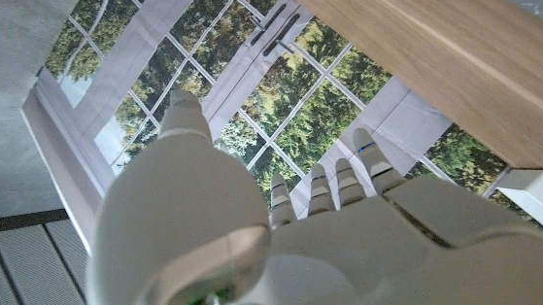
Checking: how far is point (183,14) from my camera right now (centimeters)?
Roughly 65.2 cm.

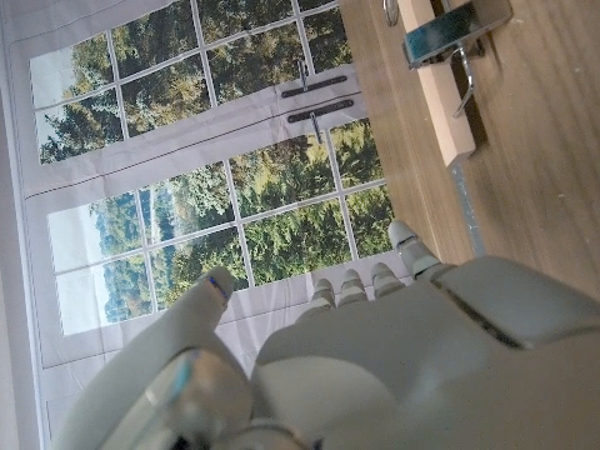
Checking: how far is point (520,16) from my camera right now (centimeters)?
Roughly 14.0 cm.

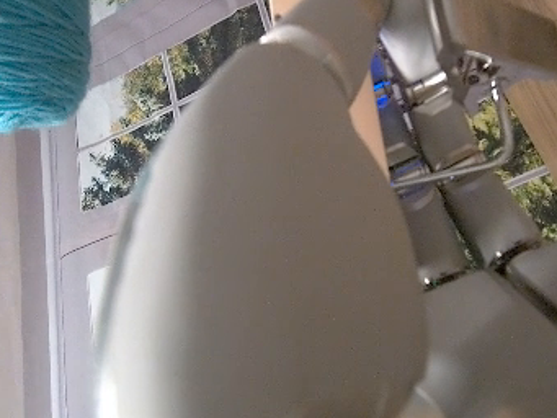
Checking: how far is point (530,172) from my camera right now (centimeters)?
Roughly 43.5 cm.

